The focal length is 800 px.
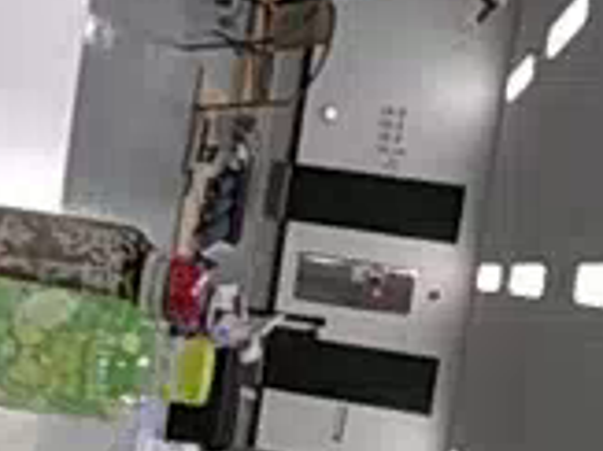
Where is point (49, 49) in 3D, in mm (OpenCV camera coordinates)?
(-167, -116, 529)

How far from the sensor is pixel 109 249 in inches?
17.08

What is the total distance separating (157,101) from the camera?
3.973 m

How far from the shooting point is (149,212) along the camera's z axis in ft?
13.494

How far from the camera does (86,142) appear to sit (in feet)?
10.181

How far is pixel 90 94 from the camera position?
310.1 cm

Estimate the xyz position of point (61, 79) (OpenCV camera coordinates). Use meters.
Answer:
(-0.167, -0.101, 0.554)

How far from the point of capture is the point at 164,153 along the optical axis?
4.239m

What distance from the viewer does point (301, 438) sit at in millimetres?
9014

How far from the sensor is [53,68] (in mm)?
538

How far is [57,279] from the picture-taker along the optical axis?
424 mm

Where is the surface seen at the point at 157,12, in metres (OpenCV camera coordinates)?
(-0.680, -0.989, 3.791)
